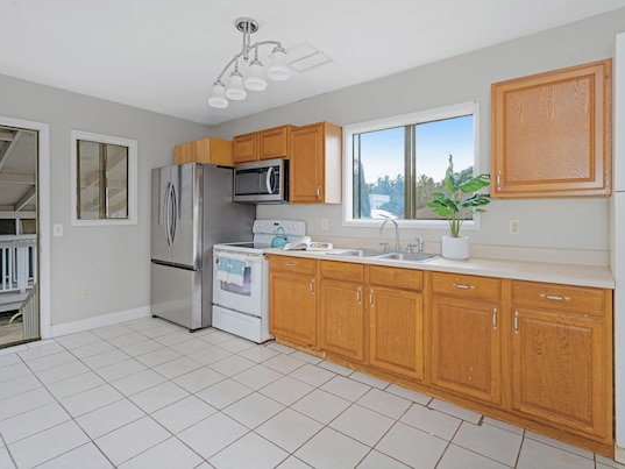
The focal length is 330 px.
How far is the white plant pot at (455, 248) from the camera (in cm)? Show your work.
Endpoints: (441, 248), (469, 248)
Actual size ≈ 21.0 cm
Size in pixels = 469 − 441 = 28 px
Distance from the camera = focal length × actual size / size in pixels = 330 × 21.0 / 28 = 247.5 cm
